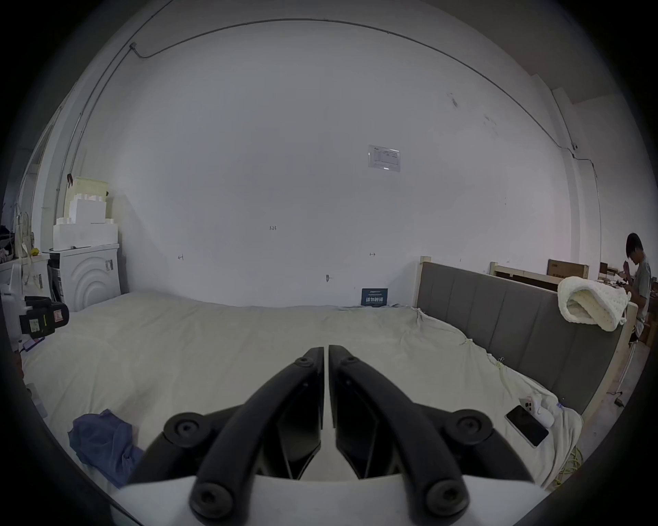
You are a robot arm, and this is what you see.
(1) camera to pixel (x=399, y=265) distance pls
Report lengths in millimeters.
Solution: The camera is 1221 mm from pixel (x=399, y=265).
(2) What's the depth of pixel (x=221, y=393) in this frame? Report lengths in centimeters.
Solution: That's 38.3 cm.
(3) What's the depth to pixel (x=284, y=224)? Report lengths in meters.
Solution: I'd say 1.110 m.
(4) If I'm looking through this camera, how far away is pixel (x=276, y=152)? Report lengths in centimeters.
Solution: Estimated at 104.6 cm.
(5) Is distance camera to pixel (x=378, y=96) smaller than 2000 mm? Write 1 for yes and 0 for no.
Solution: 1
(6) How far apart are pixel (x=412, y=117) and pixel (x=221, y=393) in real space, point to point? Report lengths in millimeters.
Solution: approx 1825 mm
